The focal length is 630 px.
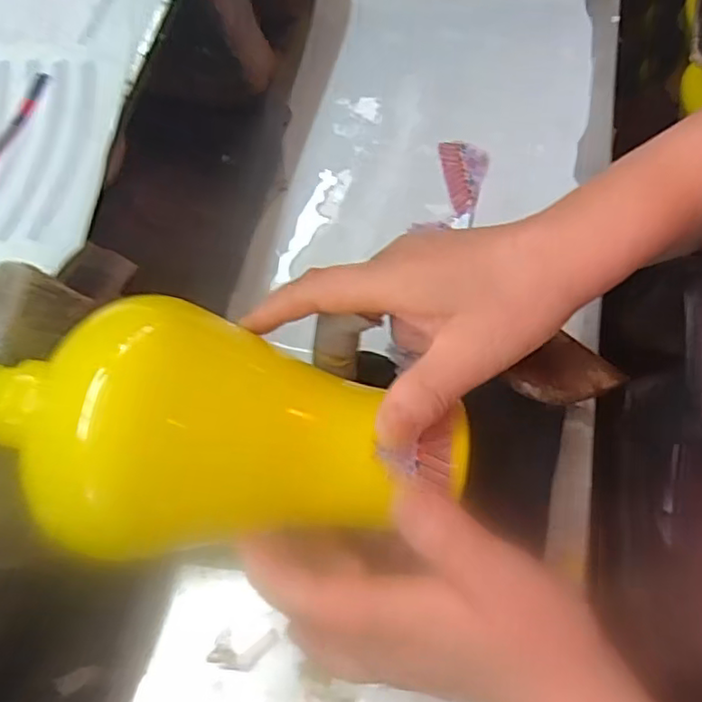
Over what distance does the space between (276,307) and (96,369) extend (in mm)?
72

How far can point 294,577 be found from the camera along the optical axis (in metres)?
0.260

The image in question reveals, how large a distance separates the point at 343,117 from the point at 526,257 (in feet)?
0.883

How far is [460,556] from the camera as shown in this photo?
25.0 centimetres

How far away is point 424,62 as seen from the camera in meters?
0.481

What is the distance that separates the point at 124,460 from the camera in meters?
0.261

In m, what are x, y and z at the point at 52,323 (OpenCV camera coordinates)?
(-0.117, -0.014, 0.293)

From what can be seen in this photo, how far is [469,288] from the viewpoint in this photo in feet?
0.841

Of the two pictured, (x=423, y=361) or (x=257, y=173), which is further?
(x=257, y=173)

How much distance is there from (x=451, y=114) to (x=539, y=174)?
0.087m

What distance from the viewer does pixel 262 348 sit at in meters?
0.292

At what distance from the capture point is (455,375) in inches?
10.21

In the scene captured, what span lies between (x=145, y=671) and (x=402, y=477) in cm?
22.3

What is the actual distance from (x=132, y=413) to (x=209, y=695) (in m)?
0.196

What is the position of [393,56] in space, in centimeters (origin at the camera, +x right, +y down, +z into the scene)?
(3.9, -23.6, 48.4)

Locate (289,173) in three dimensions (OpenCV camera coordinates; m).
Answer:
(-0.038, -0.133, 0.472)

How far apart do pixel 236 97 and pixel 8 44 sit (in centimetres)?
14.6

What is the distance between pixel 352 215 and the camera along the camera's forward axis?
1.457ft

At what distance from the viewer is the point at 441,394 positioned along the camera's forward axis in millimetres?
260
